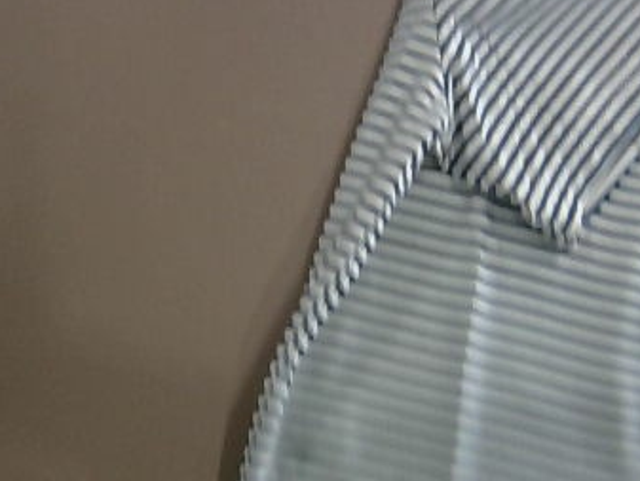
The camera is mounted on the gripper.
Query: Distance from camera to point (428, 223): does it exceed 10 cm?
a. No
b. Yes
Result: b. Yes
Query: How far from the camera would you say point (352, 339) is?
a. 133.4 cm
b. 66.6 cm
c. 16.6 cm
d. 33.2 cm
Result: d. 33.2 cm
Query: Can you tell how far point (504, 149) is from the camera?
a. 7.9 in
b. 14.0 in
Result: b. 14.0 in
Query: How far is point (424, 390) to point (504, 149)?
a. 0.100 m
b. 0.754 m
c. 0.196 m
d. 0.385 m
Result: a. 0.100 m
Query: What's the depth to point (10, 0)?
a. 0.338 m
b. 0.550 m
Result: a. 0.338 m
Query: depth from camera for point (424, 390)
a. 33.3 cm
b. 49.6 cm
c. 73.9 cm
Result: a. 33.3 cm
